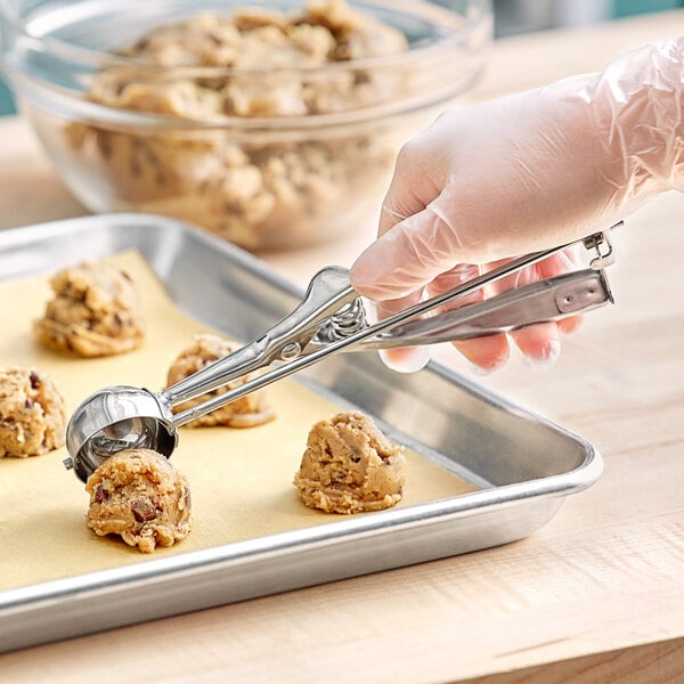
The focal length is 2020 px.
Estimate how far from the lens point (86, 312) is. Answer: 905 mm.
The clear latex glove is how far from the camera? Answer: 733 mm.
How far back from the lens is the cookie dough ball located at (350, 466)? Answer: 762 mm.
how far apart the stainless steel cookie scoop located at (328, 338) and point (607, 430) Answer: 142 mm.
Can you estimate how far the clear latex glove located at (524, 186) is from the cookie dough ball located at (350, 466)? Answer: 125 mm.
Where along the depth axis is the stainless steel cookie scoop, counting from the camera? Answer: 772 mm.
